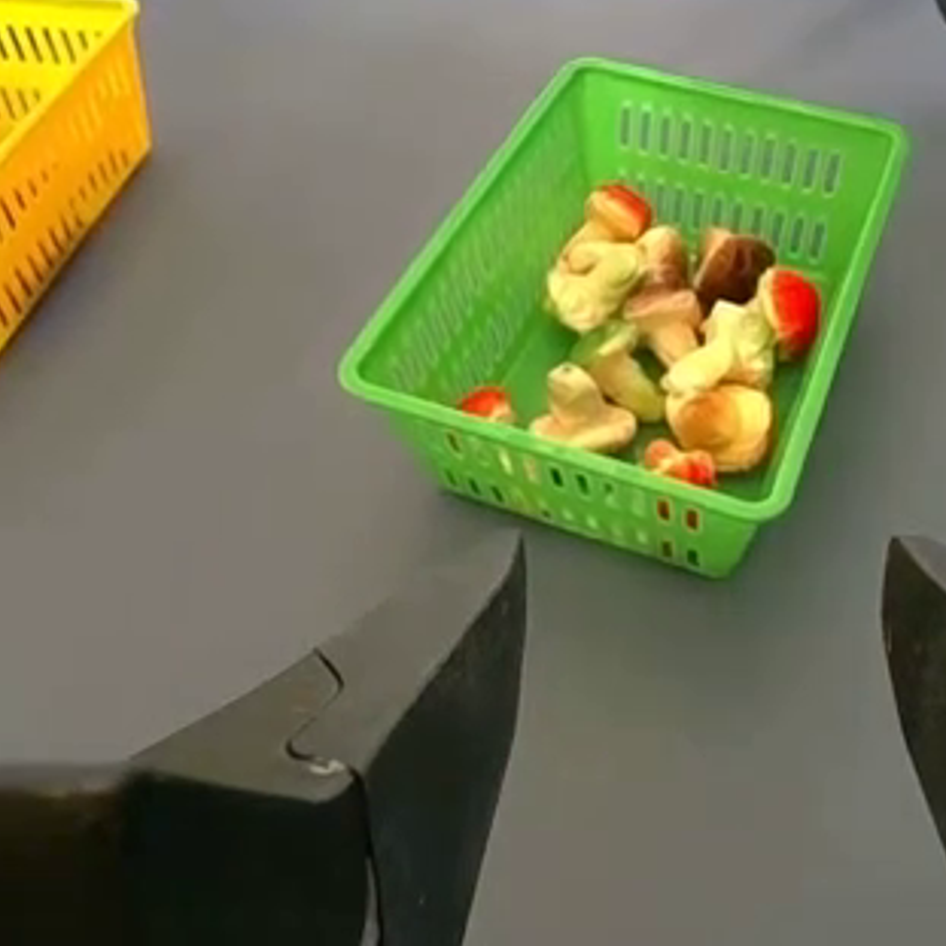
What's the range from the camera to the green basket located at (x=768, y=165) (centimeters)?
31.7 centimeters.
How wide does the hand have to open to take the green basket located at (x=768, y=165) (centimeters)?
11.2 centimeters.
